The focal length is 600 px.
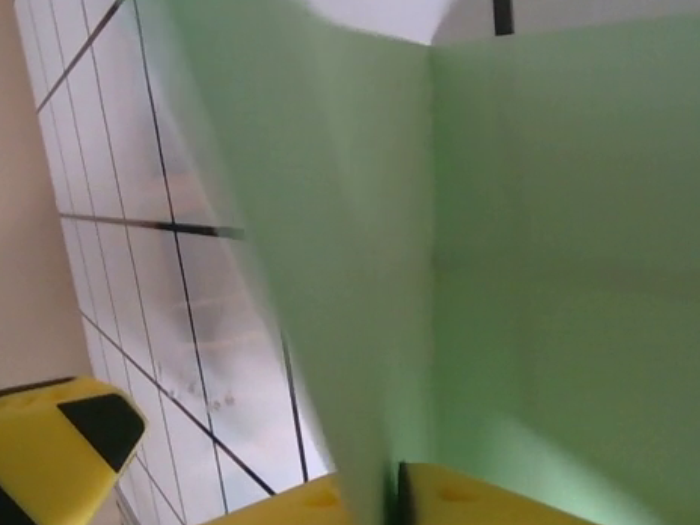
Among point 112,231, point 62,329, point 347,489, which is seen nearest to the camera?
point 347,489

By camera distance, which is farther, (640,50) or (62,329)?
(62,329)

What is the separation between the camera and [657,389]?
80 millimetres

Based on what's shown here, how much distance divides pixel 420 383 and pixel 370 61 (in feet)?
0.197

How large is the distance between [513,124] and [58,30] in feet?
1.343

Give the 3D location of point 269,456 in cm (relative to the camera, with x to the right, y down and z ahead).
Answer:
(-3.0, 7.2, 22.1)

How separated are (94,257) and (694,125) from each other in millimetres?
470

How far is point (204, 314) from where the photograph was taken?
0.831ft

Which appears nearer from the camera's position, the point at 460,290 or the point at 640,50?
the point at 640,50

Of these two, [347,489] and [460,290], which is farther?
[460,290]

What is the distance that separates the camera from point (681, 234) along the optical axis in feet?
0.240

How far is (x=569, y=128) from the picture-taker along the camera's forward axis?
0.084m

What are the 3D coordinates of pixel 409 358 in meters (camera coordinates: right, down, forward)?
(0.011, 0.017, 0.106)

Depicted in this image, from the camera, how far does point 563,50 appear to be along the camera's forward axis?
0.083 m

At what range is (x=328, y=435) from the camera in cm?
6.6

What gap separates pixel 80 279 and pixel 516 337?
21.62 inches

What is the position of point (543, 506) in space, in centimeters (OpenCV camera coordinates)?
(2.4, 3.0, 7.2)

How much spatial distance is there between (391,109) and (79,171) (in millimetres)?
418

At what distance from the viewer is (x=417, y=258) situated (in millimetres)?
108

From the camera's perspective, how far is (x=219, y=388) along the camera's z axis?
0.258 m

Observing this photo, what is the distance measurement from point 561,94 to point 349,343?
0.156 feet

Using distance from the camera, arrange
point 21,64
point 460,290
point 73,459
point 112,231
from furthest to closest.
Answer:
point 21,64 > point 112,231 > point 73,459 > point 460,290

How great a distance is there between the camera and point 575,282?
8.8 centimetres
